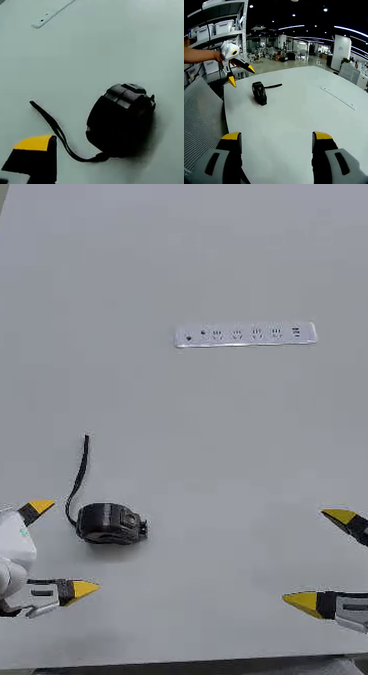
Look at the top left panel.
Depth-wise, of the tape measure at <120, 119> and point <48, 147>, the nearer is point <48, 147>.
Point <78, 64> is at a depth of 13.8 in.
For point <71, 112> versus point <150, 163>, closer to the camera is point <150, 163>.
The depth of point <72, 174> is 9.3 in.
Measured from the camera, the closer of point <39, 117> and point <166, 7> is point <39, 117>.
A string stretched from point <39, 117> to the tape measure at <120, 119> would measure 7.4 in.
